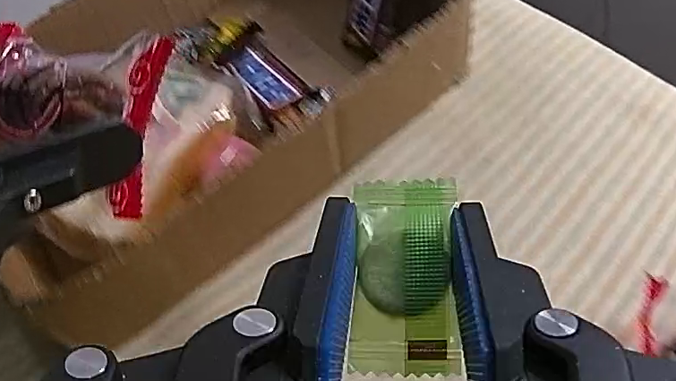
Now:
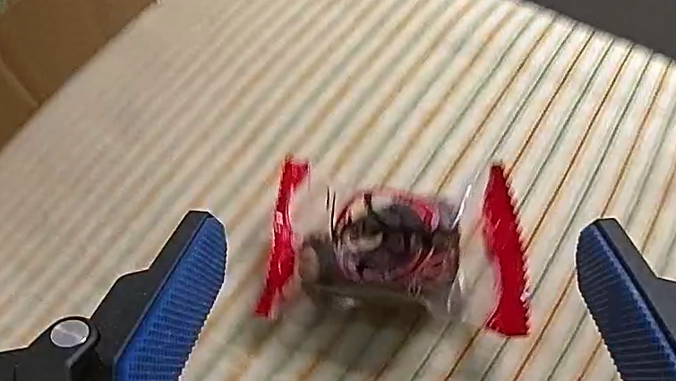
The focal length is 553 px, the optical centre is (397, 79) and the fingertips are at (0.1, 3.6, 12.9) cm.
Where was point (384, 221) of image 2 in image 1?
out of view
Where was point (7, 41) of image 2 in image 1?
[347, 119]
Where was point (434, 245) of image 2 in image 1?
out of view
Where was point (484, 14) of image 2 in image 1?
out of view
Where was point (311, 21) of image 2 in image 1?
[622, 139]
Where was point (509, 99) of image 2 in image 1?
out of view
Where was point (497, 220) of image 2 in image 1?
out of view
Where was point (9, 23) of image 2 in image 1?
[355, 102]
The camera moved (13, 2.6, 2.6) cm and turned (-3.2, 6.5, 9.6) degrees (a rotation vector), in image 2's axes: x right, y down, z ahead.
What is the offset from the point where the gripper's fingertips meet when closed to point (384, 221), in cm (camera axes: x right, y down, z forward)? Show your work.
In image 1: out of view, so can't triangulate
Depth by eye ≈ 15.9 cm
Right of the camera = (x − centre x) × depth / focal length = (384 − 397) × 15.9 / 553 = -0.4 cm
Down from the camera = (y − centre y) × depth / focal length = (221 − 79) × 15.9 / 553 = 4.1 cm
Offset = (right, down, depth) − fingertips = (-0.4, 4.1, 15.9) − (0.1, 3.6, 12.9) = (-0.5, 0.5, 3.0) cm
Between the fingers? no
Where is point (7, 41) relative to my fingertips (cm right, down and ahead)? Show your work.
In image 1: (347, 119)
Lens distortion: too large to triangulate
Depth by eye ≈ 20.2 cm
Right of the camera ≈ -17.5 cm
Down from the camera ≈ -1.7 cm
Offset = (right, down, depth) − fingertips = (-17.5, -1.7, 20.2) − (0.1, 3.6, 12.9) = (-17.6, -5.3, 7.3) cm
Between the fingers? no
